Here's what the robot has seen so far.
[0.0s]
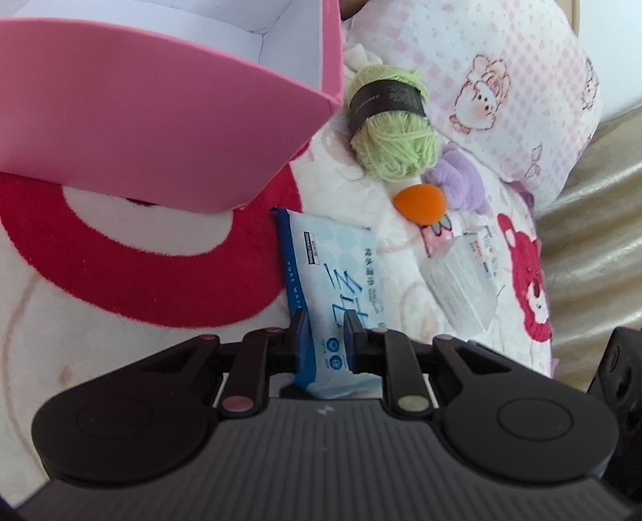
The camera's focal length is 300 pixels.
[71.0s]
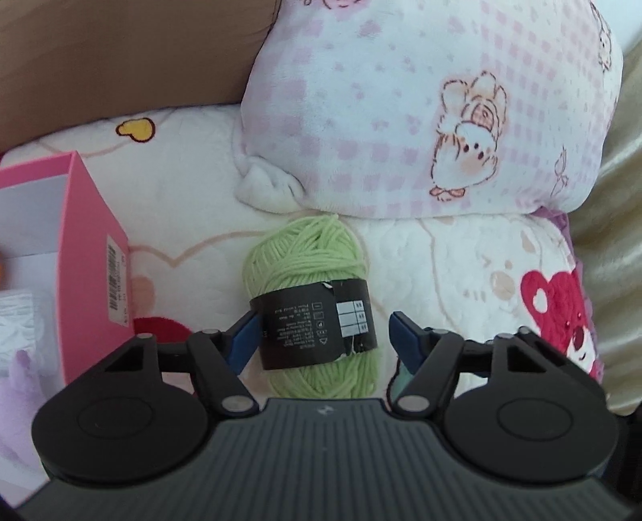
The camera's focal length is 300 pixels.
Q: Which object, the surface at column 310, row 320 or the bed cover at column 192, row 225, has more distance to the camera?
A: My answer is the bed cover at column 192, row 225.
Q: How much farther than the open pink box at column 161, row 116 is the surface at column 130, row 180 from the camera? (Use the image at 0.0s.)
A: Something like 3.5 cm.
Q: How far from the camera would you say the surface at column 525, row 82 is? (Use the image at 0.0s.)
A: 35.1 cm.
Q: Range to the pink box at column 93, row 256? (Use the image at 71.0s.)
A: That's 11.3 cm.
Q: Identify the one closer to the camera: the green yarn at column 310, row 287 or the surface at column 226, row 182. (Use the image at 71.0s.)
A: The green yarn at column 310, row 287, by the look of it.
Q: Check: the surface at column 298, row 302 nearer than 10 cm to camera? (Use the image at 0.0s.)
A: No
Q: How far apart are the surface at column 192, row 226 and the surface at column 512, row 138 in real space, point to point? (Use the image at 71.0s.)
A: About 32.4 cm, straight-line.
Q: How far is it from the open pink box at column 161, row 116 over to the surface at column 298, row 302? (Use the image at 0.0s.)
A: Roughly 11.7 cm in a straight line.
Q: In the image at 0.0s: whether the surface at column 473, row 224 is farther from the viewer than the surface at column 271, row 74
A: Yes
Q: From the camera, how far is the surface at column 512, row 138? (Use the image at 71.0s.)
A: I'd say 26.2 cm.
